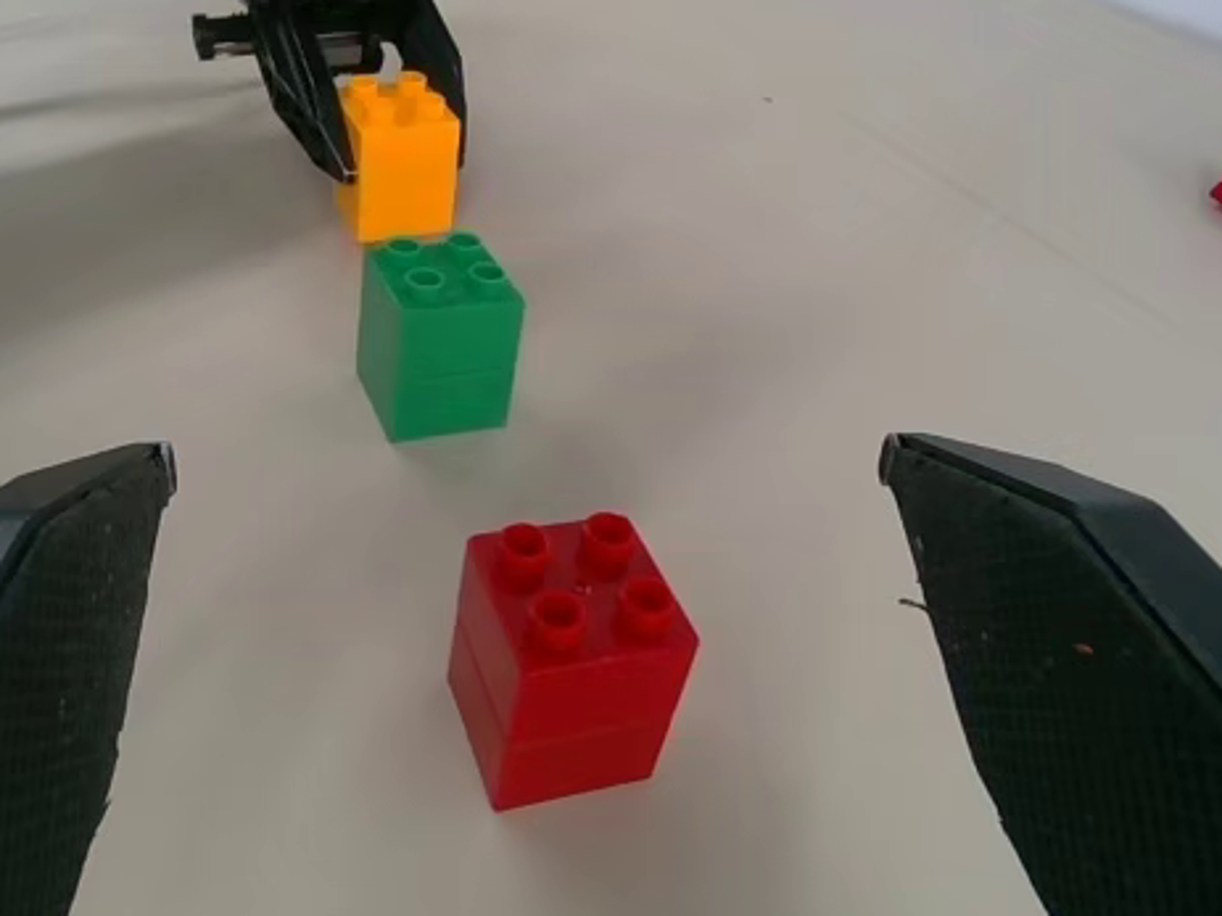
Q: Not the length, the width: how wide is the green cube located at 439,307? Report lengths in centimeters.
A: 4.1
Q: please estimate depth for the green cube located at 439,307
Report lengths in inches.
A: 9.5
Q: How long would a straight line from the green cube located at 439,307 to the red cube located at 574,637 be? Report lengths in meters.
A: 0.099
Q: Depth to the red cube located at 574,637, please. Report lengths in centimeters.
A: 16.5
